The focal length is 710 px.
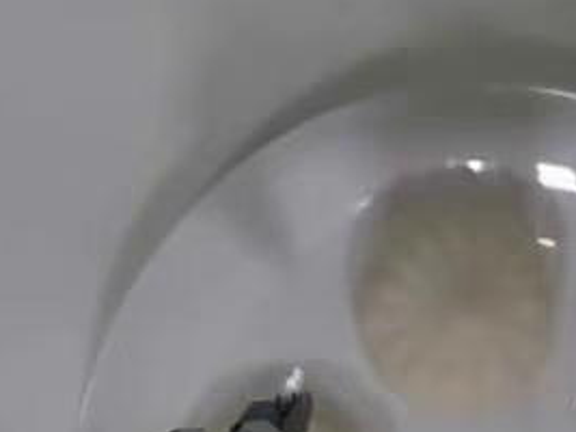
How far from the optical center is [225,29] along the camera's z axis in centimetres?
29.7

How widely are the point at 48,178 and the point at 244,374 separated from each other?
113 mm

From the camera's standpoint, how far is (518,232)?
27.3 centimetres

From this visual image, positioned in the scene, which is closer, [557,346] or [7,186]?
[557,346]

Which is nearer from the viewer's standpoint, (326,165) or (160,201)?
(326,165)

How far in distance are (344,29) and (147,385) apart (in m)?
0.16

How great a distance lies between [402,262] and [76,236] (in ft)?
0.44

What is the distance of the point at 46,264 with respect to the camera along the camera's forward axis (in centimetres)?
30.9

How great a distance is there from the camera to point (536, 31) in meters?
0.28

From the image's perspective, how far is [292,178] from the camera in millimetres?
273

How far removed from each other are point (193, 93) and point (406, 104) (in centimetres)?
8.9

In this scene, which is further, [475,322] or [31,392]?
[31,392]

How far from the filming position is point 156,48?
30.1 cm

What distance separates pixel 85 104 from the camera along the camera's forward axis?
0.31 m

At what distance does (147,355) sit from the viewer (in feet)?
0.94

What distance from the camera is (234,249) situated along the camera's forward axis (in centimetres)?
28.0

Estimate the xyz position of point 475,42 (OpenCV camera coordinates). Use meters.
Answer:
(0.077, -0.071, 0.283)

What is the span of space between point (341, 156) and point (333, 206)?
0.79 inches

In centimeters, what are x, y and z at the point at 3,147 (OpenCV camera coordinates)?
(-11.2, -2.7, 31.1)

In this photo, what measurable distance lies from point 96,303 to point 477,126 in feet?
0.56

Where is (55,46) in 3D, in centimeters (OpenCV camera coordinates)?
(-9.1, -6.8, 30.7)
